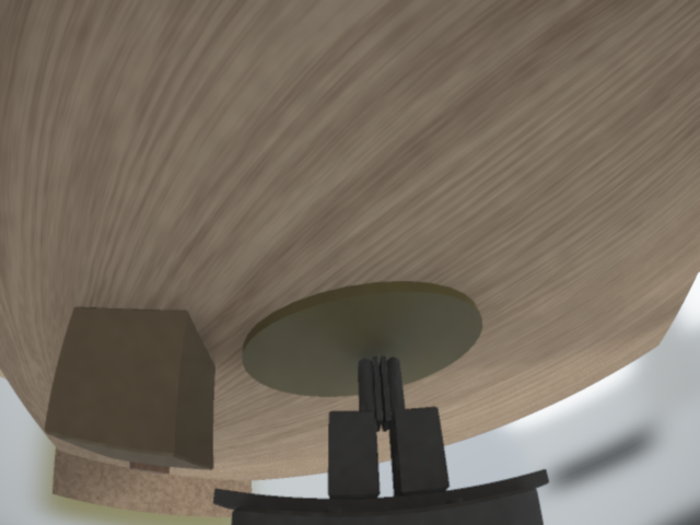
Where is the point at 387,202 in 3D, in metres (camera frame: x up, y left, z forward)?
(0.014, -0.009, 0.073)

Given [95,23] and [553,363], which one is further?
[553,363]

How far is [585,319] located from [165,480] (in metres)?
1.338

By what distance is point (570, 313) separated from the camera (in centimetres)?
14.6

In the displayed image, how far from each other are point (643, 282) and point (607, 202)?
115mm

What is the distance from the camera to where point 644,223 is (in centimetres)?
9.4

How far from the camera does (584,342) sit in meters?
0.202

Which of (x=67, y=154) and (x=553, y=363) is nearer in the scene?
(x=67, y=154)

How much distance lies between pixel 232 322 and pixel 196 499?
131.4 cm

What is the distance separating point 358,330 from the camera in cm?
11.0

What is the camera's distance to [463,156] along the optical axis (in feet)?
0.213

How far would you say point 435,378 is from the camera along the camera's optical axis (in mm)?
184

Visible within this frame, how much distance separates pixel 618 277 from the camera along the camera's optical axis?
125 millimetres

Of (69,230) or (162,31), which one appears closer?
(162,31)

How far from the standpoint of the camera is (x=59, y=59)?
33mm

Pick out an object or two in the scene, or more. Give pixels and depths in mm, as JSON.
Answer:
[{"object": "block", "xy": [135, 387], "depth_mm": 74}, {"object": "coaster", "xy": [357, 329], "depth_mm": 109}]

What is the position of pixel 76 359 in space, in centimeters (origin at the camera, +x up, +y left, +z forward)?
(-3.1, 8.6, 7.4)

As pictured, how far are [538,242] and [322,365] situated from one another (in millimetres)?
96
